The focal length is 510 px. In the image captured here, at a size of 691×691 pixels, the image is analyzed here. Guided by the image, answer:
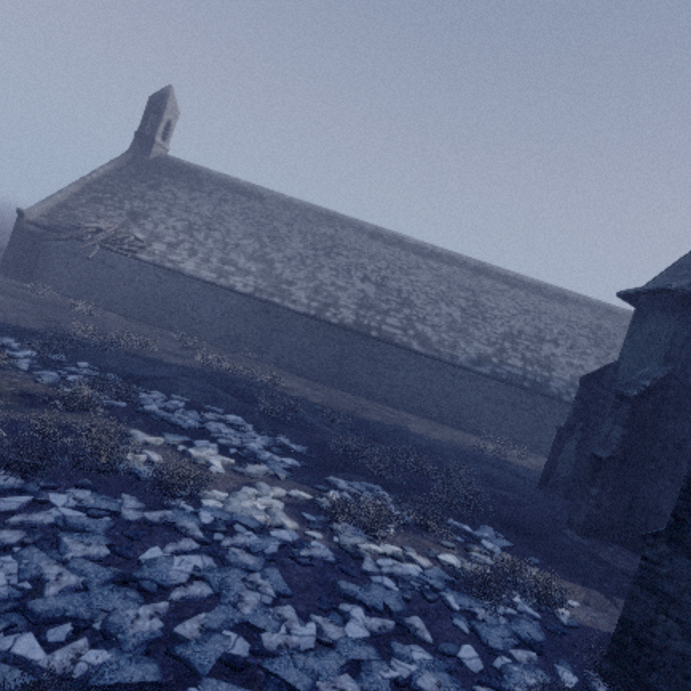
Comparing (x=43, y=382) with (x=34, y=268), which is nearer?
(x=43, y=382)

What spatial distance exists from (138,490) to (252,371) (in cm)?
1343

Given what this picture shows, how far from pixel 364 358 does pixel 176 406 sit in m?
12.5

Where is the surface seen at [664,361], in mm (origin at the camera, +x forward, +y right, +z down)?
(13545, 9058, 453)

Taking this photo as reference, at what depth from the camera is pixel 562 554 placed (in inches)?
463

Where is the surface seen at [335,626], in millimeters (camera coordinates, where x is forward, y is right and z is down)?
(6708, -77, 3497)

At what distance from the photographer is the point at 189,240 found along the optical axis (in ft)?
90.2

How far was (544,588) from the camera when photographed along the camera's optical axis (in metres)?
9.30

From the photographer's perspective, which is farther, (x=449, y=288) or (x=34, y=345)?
(x=449, y=288)

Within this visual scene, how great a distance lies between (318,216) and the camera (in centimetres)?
3111

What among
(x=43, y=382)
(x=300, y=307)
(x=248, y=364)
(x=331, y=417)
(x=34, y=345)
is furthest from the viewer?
(x=300, y=307)

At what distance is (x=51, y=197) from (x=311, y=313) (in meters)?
14.7

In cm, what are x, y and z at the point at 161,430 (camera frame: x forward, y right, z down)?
(1208, -399, 183)

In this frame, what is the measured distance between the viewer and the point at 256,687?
219 inches

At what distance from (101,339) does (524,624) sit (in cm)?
1528

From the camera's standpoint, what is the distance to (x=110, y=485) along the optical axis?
29.1 ft

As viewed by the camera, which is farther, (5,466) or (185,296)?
(185,296)

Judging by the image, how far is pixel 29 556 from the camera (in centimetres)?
649

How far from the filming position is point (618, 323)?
2895 cm

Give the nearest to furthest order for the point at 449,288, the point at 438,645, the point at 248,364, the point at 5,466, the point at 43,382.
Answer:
the point at 438,645
the point at 5,466
the point at 43,382
the point at 248,364
the point at 449,288

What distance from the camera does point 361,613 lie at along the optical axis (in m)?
7.17

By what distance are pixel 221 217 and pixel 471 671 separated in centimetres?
2656

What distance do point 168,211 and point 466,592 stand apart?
2609cm
